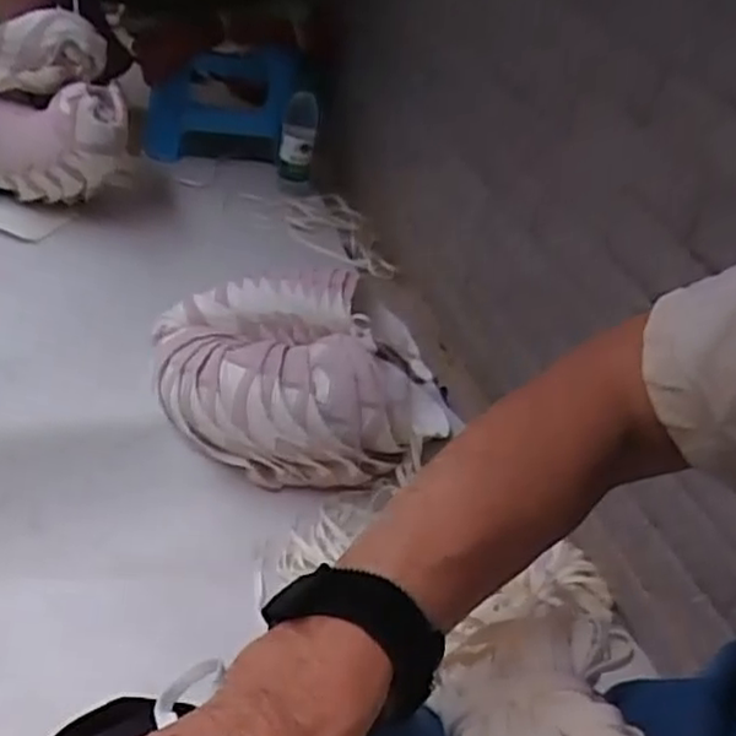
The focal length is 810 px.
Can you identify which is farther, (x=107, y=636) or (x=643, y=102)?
(x=643, y=102)

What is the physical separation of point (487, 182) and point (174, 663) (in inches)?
30.98

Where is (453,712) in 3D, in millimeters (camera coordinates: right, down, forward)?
(37, 147, 347)

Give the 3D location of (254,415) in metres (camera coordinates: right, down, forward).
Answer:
(-0.128, 0.053, 0.923)

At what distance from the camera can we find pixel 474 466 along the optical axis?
32.5cm

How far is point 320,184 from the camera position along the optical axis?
170.5 cm

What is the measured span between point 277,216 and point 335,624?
1.395 m

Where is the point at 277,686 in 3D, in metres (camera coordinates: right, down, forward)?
(-0.028, 0.099, 0.255)

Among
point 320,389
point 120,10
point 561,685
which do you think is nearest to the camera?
point 561,685

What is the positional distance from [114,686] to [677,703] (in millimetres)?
577

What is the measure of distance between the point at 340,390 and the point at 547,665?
24.29 inches

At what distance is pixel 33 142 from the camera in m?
1.313

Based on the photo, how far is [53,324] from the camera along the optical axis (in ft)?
4.766

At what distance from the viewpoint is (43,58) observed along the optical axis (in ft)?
4.571

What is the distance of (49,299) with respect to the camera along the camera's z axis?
1459 mm

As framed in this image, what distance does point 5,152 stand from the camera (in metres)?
1.466

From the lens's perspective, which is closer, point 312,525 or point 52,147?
point 312,525

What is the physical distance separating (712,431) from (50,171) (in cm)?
132.4

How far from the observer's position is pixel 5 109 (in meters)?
1.503

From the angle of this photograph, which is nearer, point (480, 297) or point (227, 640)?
point (227, 640)

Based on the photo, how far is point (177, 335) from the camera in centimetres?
105.4

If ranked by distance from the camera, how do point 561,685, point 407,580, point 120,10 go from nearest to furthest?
point 407,580 → point 561,685 → point 120,10

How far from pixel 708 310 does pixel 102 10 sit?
5.892ft
